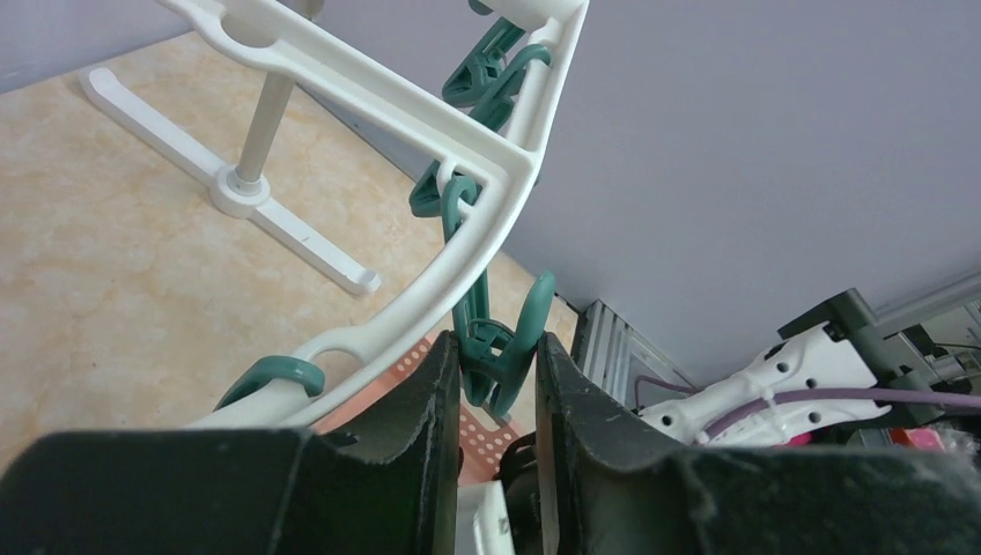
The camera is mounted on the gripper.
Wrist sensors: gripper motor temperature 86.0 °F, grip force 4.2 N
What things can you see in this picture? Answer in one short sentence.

A white plastic rack, green clothes pegs, black gripper fingers, a white robot arm, a purple cable and a pink basket-like item with holes.

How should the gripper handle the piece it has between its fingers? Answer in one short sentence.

Hold it with a light but steady squeeze so it doesn't slip or snap.

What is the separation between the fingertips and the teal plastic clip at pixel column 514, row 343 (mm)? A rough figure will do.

17 millimeters.

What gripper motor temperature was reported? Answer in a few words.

86.0 °F

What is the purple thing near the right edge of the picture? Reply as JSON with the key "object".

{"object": "purple cable"}

